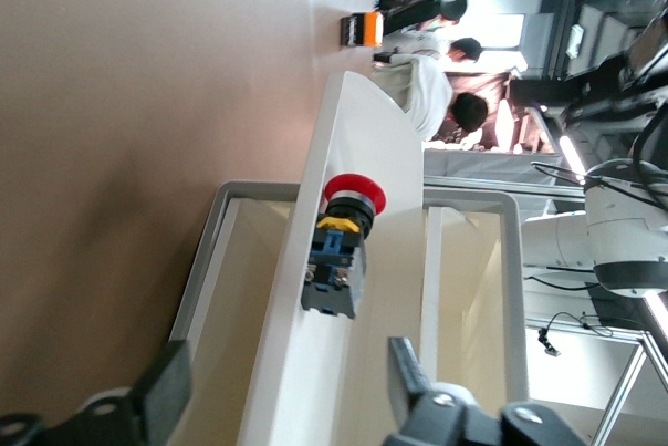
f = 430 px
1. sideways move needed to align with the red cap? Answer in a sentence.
Laterally, the red cap lies away from the gripper tips by 4.2 centimeters right.
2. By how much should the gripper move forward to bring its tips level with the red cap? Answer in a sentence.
Moving straight along its axis, the tool tip reaches the level of the red cap after 11.6 centimeters.
